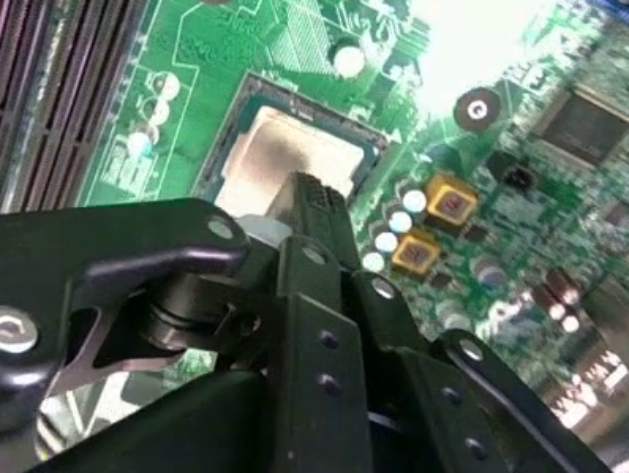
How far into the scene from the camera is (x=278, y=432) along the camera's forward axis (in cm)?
7.1

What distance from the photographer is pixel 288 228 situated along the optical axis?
141mm

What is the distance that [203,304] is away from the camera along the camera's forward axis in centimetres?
10.7

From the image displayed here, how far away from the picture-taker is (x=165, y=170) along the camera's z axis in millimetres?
172

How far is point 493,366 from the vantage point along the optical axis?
0.121 m

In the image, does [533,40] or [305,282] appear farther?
[533,40]

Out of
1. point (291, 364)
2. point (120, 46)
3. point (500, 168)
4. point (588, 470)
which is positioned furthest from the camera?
point (500, 168)

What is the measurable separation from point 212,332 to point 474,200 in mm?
93

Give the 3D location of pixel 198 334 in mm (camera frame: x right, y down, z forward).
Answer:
(-21, 17, 109)

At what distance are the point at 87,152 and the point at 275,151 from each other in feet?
0.166

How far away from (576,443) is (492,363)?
0.065ft

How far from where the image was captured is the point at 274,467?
0.066 metres

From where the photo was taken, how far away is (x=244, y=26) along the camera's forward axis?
154mm

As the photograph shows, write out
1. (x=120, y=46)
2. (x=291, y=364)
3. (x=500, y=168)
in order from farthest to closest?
1. (x=500, y=168)
2. (x=120, y=46)
3. (x=291, y=364)

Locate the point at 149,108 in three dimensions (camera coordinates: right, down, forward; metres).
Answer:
(-0.044, -0.034, 0.163)

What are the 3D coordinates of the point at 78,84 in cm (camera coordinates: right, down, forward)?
(-5.9, -3.8, 15.4)

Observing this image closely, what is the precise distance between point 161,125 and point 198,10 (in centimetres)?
3.2

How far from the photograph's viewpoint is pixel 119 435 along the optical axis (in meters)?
0.067

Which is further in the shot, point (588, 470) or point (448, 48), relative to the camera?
point (448, 48)

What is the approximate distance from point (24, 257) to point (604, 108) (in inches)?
5.89

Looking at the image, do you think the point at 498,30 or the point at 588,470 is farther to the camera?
the point at 498,30

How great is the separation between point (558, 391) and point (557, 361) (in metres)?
0.012

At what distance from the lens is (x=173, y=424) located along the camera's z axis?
0.072m
